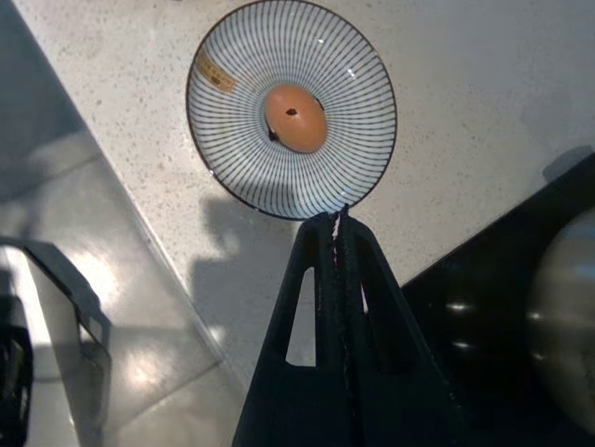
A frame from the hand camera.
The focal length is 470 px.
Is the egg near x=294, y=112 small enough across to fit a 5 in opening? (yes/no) yes
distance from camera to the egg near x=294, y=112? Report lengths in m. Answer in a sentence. The depth of the egg near x=294, y=112 is 0.356 m.
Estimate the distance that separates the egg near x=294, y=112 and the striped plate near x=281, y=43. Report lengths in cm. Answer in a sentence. The distance of the egg near x=294, y=112 from the striped plate near x=281, y=43 is about 7.9 cm.
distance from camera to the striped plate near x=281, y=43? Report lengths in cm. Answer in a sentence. In this image, the depth of the striped plate near x=281, y=43 is roughly 39.3 cm.
